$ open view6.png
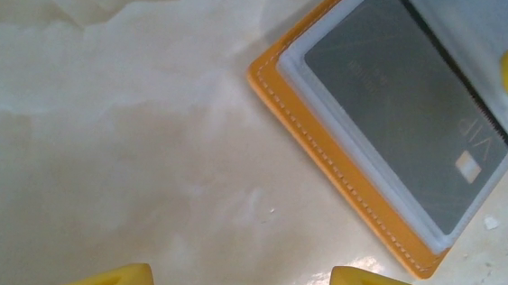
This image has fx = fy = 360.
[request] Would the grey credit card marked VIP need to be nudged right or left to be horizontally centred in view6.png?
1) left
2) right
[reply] 1
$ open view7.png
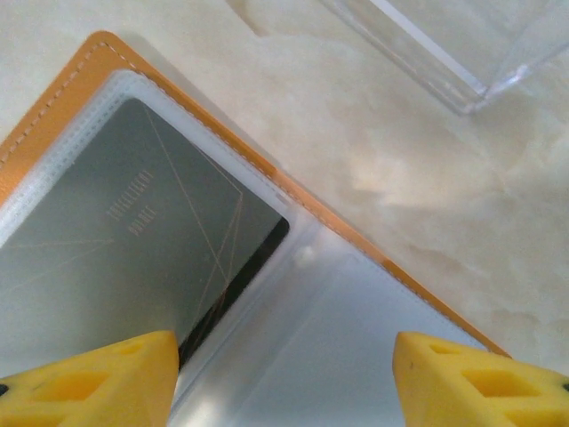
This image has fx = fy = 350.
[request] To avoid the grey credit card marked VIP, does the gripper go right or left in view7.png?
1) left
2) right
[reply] 2
